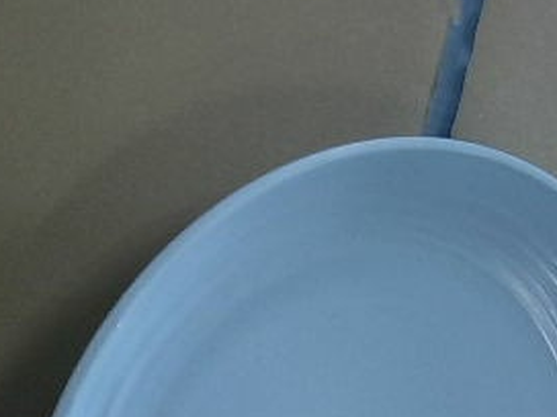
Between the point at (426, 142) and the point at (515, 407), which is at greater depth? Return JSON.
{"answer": "point at (515, 407)"}
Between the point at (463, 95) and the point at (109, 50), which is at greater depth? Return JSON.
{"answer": "point at (463, 95)"}
